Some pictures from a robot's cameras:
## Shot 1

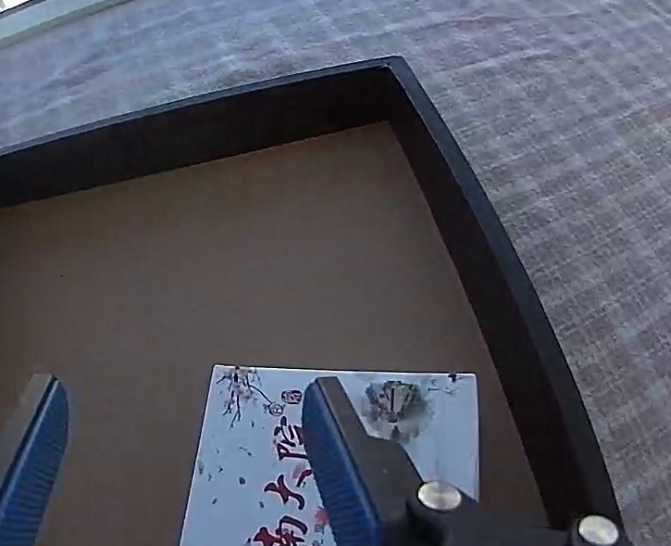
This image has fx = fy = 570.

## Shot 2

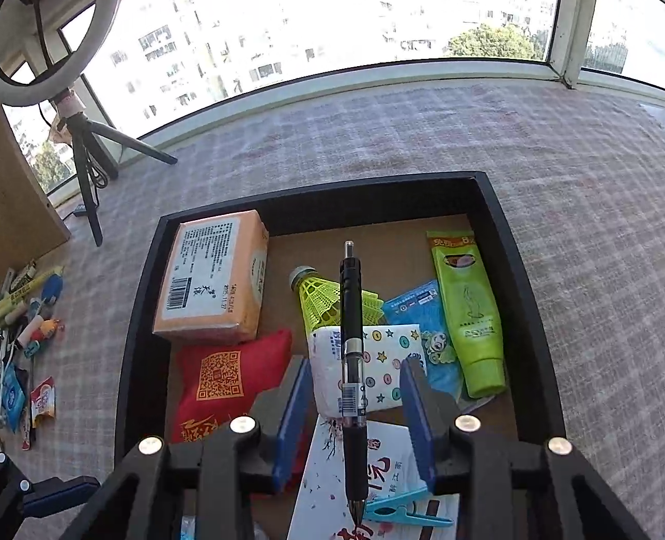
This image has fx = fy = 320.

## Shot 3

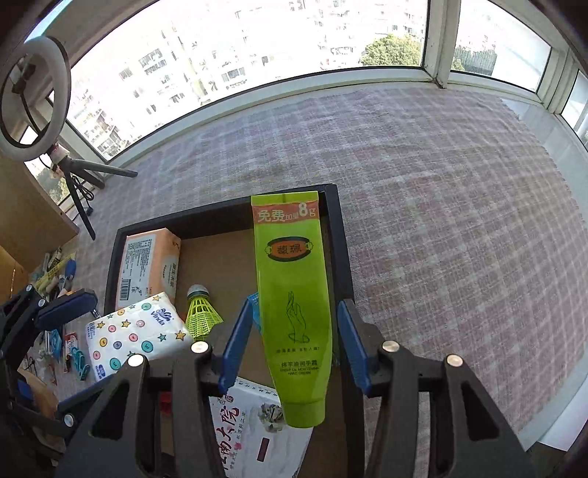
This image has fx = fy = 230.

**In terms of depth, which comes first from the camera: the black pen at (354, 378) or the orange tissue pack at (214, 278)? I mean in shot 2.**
The black pen is the nearer one.

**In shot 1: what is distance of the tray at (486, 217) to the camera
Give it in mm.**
Depth: 286 mm.

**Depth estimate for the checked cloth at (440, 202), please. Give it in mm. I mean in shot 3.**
253 mm.

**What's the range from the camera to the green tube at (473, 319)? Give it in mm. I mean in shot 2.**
Close to 214 mm.

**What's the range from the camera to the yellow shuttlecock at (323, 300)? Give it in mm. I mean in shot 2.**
Depth: 214 mm.

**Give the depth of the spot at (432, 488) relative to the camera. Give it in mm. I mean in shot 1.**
Estimated at 87 mm.

